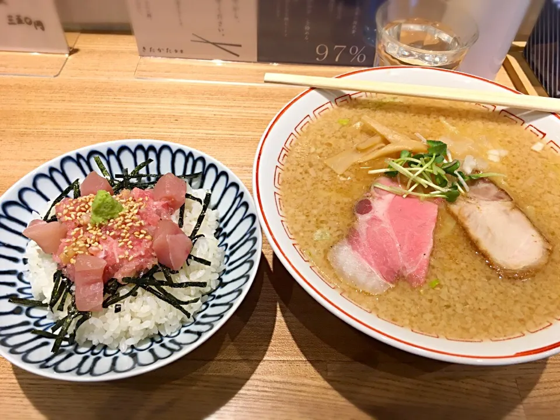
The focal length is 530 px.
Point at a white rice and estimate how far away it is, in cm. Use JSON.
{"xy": [144, 303], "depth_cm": 33.4}
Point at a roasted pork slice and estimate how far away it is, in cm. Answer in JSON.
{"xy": [386, 241], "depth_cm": 33.8}
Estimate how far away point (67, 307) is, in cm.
33.8
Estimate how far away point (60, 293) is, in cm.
33.3
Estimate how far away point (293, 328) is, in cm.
35.4
